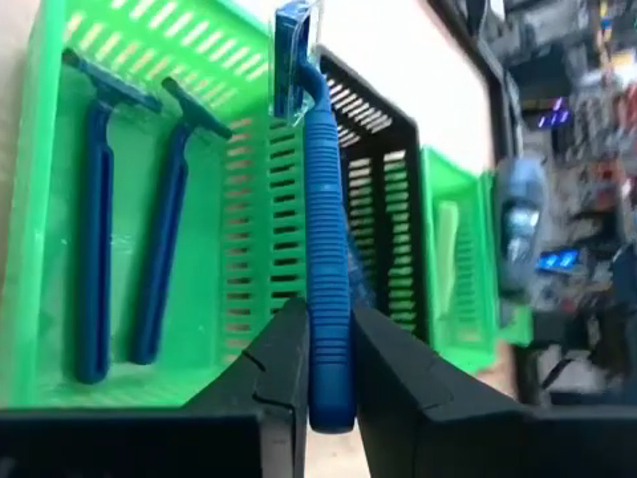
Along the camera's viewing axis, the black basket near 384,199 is 286 mm out.
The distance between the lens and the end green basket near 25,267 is 97 mm.
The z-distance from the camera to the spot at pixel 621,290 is 548 mm.
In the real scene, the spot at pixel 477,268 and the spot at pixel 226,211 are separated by 234 mm, point to point.
